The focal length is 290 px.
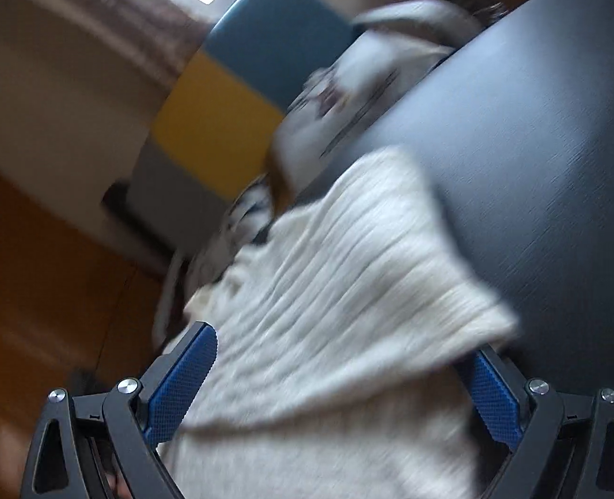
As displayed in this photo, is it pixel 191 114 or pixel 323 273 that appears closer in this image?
pixel 323 273

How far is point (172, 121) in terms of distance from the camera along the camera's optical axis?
0.90 m

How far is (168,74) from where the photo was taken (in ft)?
2.97

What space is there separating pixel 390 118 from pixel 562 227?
20.3cm

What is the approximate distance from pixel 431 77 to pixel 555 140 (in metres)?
0.17

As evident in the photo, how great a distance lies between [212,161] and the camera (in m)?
0.97

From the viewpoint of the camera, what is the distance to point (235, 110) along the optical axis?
86.3 centimetres

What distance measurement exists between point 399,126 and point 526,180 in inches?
5.61

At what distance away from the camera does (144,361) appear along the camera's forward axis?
1261 millimetres

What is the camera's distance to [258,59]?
0.77 metres

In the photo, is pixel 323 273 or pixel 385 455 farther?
pixel 323 273

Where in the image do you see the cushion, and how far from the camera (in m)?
[359, 77], 0.600 m

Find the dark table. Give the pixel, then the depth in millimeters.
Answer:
[572, 139], 89 millimeters

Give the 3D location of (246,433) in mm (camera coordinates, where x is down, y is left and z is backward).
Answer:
(124, 43, -167)

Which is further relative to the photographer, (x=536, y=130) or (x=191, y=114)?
(x=191, y=114)

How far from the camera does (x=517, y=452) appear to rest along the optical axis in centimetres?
4.1

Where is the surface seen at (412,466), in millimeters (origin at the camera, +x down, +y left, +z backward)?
(82, -37, -82)

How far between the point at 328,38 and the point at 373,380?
92.8cm

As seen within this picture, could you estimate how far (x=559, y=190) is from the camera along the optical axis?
0.09 meters
